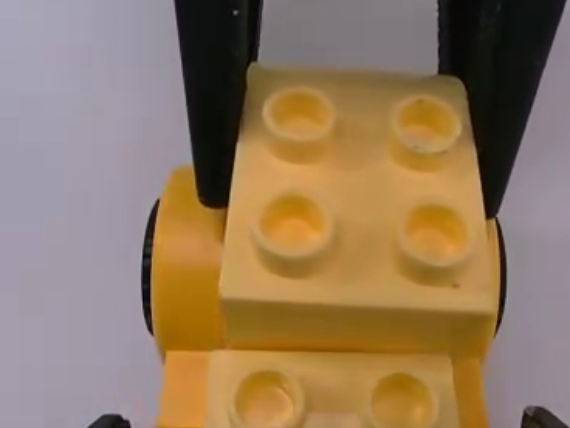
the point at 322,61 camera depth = 16.3 centimetres
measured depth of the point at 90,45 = 17.0 centimetres
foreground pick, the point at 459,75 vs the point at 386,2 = the point at 459,75
